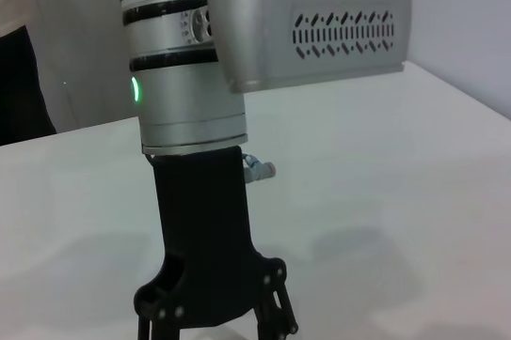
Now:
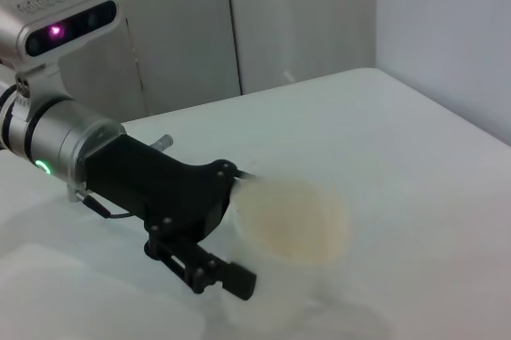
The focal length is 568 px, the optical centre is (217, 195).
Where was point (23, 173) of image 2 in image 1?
[52, 162]
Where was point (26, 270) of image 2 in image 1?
[56, 258]
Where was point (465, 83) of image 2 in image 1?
[499, 76]
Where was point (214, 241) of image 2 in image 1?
hidden
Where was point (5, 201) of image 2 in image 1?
[35, 190]
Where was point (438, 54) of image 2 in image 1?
[472, 46]
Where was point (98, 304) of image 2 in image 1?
[126, 293]
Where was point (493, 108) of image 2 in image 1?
out of view
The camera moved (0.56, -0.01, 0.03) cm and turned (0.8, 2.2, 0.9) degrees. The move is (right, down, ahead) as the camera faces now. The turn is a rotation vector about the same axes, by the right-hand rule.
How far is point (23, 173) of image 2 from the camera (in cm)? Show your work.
Same point in image 1: (52, 162)
Lens distortion: small
Corrected for the turn = (52, 162) rotated by (-0.8, -2.2, -0.9) degrees = (28, 172)
Parallax in x = 28 - 23 = 5 px, too small to triangulate
Depth by eye ≈ 69.0 cm
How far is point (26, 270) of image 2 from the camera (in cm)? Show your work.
Same point in image 1: (56, 258)
Lens distortion: small
Corrected for the turn = (56, 258) rotated by (-0.8, -2.2, -0.9) degrees = (33, 270)
Parallax in x = 33 - 26 = 7 px, too small to triangulate
Depth by eye ≈ 52.6 cm
